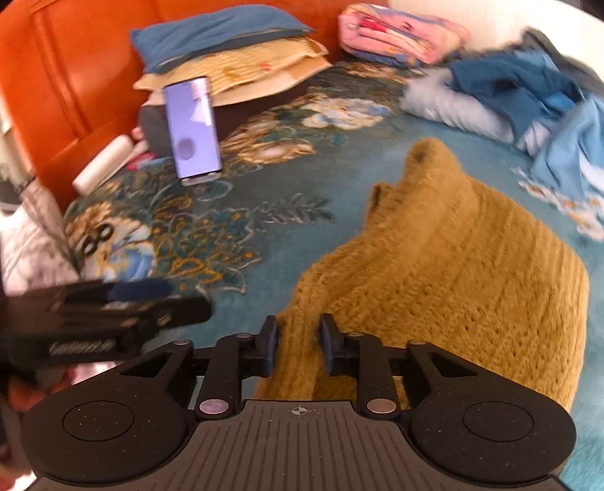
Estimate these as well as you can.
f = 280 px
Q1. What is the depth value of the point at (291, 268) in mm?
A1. about 268 millimetres

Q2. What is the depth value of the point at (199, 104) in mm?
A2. about 369 millimetres

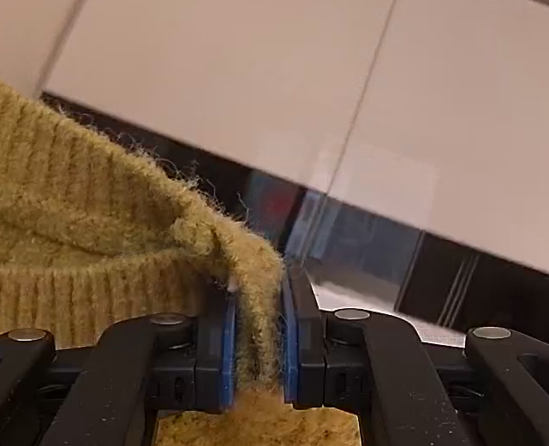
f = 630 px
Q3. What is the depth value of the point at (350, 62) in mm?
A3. about 2203 millimetres

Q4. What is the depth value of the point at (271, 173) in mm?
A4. about 2178 millimetres

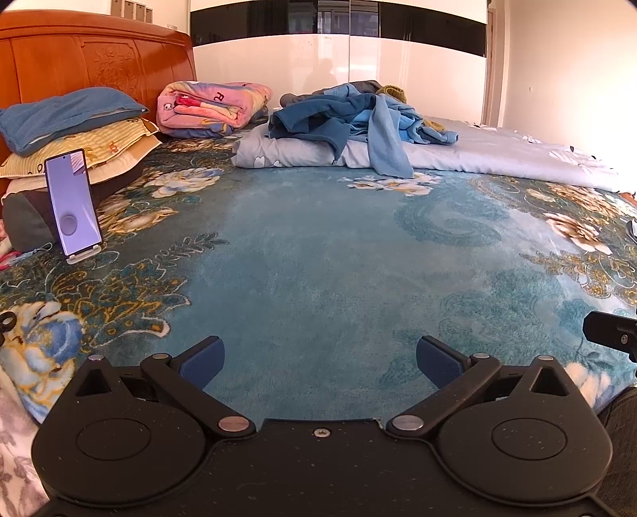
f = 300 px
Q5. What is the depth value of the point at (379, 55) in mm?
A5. about 1616 millimetres

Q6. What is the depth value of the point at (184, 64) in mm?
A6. about 1218 millimetres

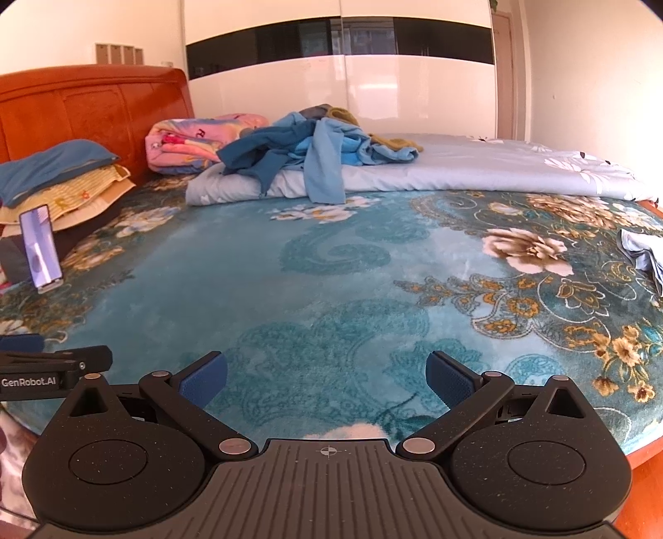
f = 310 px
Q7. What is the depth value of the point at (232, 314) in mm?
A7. about 332 millimetres

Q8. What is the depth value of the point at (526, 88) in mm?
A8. about 2496 millimetres

